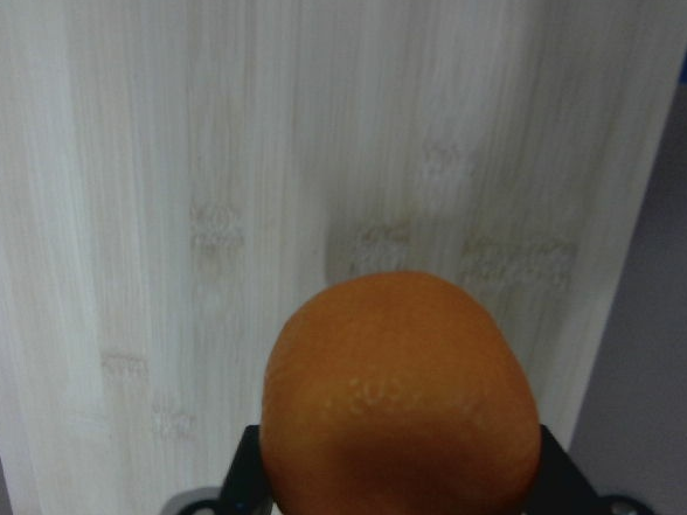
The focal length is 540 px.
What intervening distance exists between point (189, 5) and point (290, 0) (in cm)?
3.0

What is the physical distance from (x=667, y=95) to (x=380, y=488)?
0.453 feet

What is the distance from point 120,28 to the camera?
167 millimetres

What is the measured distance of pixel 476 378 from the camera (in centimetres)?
12.3

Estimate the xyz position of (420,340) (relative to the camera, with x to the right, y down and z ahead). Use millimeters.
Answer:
(18, 19, 125)

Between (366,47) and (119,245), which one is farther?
(119,245)

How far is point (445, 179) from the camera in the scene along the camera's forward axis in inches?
6.86

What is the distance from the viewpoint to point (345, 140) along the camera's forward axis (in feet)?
0.57

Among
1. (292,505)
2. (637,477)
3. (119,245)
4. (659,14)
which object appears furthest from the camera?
(637,477)

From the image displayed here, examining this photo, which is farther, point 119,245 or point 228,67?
point 119,245

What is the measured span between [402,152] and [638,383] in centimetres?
13.3

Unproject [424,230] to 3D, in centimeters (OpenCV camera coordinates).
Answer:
(2.7, -0.9, 18.2)

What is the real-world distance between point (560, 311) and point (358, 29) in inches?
4.56

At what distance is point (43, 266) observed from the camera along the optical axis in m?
0.20

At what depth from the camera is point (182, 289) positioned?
20.0 centimetres

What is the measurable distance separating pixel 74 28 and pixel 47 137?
37mm

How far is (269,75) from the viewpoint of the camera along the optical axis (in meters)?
0.17

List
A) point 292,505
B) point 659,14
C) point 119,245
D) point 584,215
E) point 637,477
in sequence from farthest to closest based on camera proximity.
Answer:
point 637,477
point 119,245
point 584,215
point 659,14
point 292,505

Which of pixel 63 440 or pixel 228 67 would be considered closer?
pixel 228 67

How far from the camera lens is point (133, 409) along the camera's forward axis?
0.22 meters

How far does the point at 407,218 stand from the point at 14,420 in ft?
0.62

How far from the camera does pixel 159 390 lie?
21.9 cm

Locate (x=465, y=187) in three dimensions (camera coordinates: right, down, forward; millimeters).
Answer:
(39, -23, 175)
